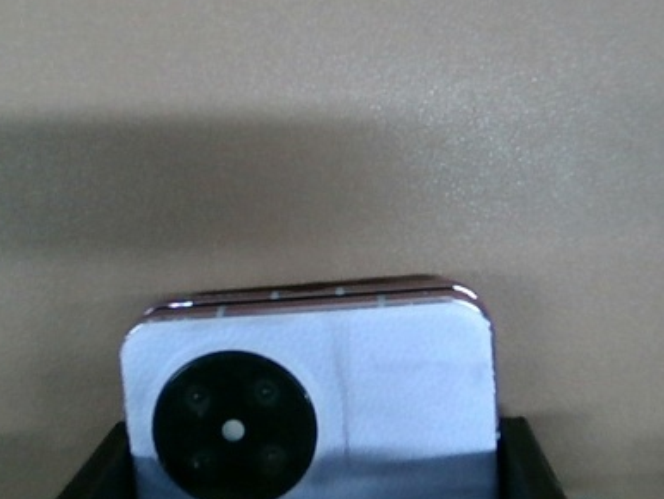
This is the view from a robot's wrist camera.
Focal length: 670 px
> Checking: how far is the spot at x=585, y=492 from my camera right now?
15.8 centimetres.
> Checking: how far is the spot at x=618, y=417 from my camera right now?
15.6 centimetres.
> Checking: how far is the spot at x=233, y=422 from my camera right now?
13.2 centimetres.
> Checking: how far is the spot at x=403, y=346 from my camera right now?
13.0 centimetres.
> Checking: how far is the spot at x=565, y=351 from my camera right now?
15.4 centimetres.
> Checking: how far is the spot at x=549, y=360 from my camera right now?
15.4 centimetres.
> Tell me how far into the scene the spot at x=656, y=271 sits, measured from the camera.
15.2 centimetres.
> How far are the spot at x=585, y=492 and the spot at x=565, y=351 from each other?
3.4 centimetres.
